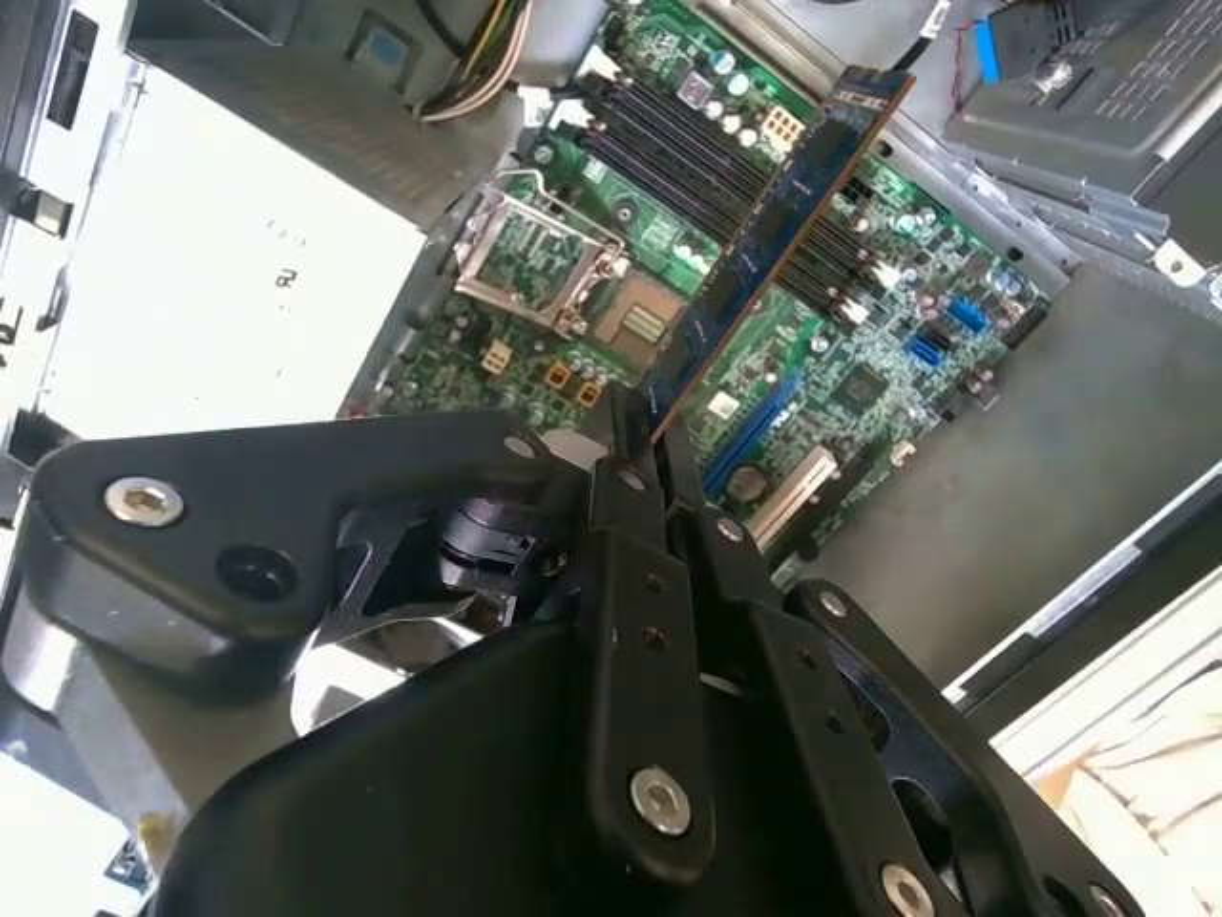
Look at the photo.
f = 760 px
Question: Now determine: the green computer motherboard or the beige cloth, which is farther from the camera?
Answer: the beige cloth

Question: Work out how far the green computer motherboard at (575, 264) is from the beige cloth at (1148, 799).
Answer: 90.8 centimetres

